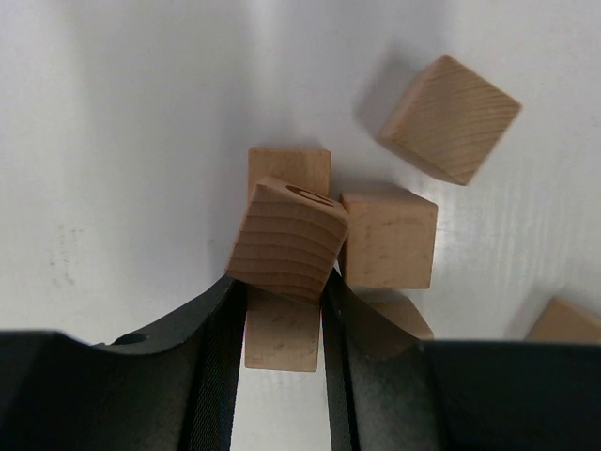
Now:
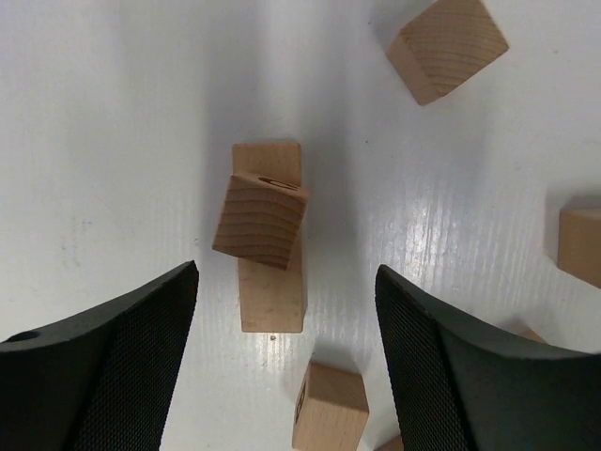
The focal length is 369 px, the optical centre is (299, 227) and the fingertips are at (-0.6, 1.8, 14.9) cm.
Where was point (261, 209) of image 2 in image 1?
[291, 230]
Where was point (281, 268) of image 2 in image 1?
[308, 302]
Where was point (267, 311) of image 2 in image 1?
[277, 347]
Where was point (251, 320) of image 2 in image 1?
[257, 356]
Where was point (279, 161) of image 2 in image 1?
[306, 172]
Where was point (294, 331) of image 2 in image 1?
[307, 370]
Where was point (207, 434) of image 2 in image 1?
out of view
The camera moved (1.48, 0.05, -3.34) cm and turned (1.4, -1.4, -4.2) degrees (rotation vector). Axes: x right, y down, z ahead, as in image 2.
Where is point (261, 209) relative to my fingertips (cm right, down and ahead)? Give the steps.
In image 1: (291, 230)
Lens distortion: small
Without the rotation = (291, 230) rotated by (-1.4, 1.4, 4.2) degrees = (299, 239)
Parallax in x = 299 - 261 = 38 px
Pixels from centre = 299 - 299 = 0 px
Depth = (focal length * move right - pixels from centre * move ahead) / parallax = (369 * 1.48 - 0 * (-3.34)) / 38 = (546.12 - 0) / 38 = 546.12 / 38 = 14.4 cm
Right of the camera = (x - centre x) * depth / focal length = (261 - 299) * 14.4 / 369 = -1.5 cm
Down from the camera = (y - centre y) * depth / focal length = (209 - 227) * 14.4 / 369 = -0.7 cm
Offset = (right, down, depth) - fingertips = (-1.5, -0.7, 14.4) - (-0.6, 1.8, 14.9) = (-0.9, -2.5, -0.5) cm
Between the fingers? no
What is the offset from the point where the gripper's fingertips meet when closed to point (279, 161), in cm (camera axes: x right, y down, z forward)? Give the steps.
In image 1: (306, 172)
Lens distortion: small
Without the rotation = (306, 172) rotated by (-1.4, 1.4, 4.2) degrees = (319, 182)
Parallax in x = 319 - 279 = 40 px
Pixels from centre = 319 - 299 = 20 px
Depth = (focal length * move right - pixels from centre * move ahead) / parallax = (369 * 1.48 - 20 * (-3.34)) / 40 = (546.12 - (-66.8)) / 40 = 612.92 / 40 = 15.3 cm
Right of the camera = (x - centre x) * depth / focal length = (279 - 299) * 15.3 / 369 = -0.8 cm
Down from the camera = (y - centre y) * depth / focal length = (161 - 227) * 15.3 / 369 = -2.7 cm
Offset = (right, down, depth) - fingertips = (-0.8, -2.7, 15.3) - (-0.6, 1.8, 14.9) = (-0.2, -4.5, 0.4) cm
Between the fingers? no
